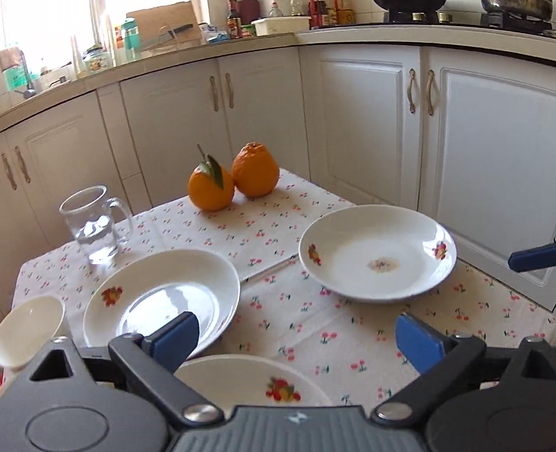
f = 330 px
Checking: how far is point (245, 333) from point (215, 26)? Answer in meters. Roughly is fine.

approx. 1.6 m

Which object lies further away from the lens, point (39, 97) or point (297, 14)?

point (297, 14)

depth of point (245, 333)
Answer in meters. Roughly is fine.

approx. 0.3 m

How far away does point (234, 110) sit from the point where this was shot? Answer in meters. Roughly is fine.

approx. 1.3 m

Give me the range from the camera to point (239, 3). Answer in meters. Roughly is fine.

approx. 1.4 m

